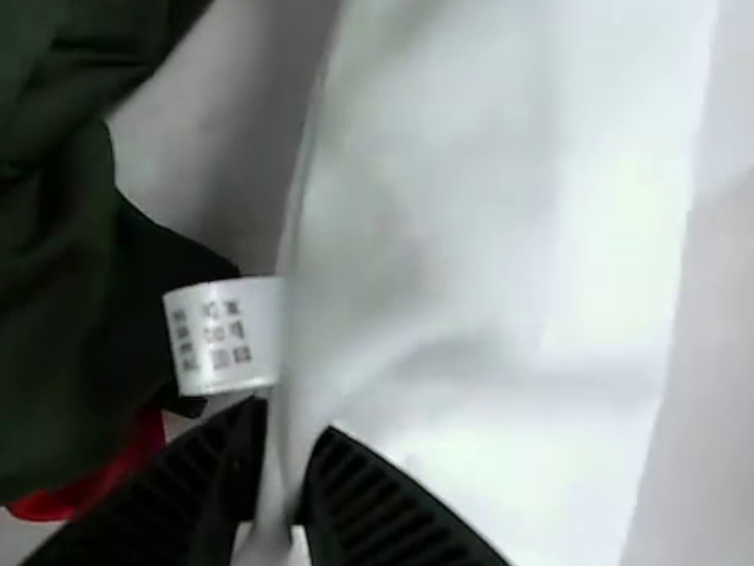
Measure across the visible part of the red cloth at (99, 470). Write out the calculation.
Actual size ≈ 3.9 cm
Opposite edges: (30, 520), (163, 425)
Size in the image = √((163 − 30)² + (520 − 425)²) = 163 px
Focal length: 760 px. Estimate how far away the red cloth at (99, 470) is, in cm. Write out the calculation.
Distance from the camera = focal length × actual size / size in the image = 760 × 3.9 / 163 = 18.2 cm
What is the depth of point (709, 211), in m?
0.191
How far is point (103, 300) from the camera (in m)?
0.167
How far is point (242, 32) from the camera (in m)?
0.182
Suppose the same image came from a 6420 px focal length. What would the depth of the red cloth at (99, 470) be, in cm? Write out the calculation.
Distance from the camera = focal length × actual size / size in the image = 6420 × 3.9 / 163 = 153.6 cm
